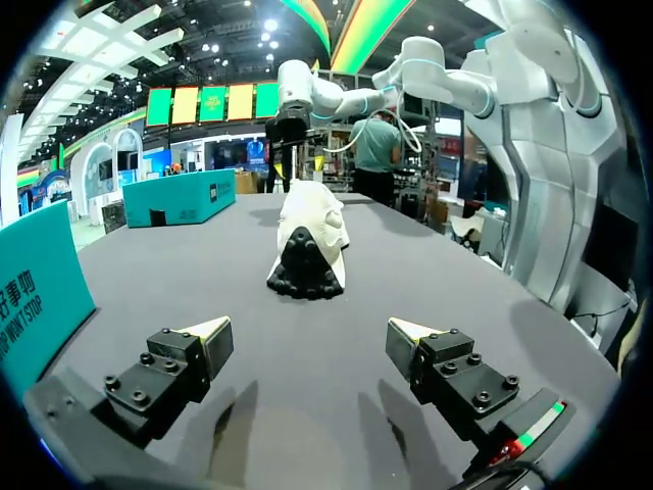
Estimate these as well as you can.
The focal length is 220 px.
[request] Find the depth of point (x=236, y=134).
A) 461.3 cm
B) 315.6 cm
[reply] A
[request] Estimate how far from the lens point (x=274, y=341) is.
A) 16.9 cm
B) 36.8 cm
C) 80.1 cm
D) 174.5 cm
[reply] A
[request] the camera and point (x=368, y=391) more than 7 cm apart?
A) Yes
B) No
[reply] A
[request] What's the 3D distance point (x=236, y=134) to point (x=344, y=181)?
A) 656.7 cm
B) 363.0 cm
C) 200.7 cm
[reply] B
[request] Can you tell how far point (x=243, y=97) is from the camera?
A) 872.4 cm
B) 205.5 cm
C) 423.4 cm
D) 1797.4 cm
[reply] C
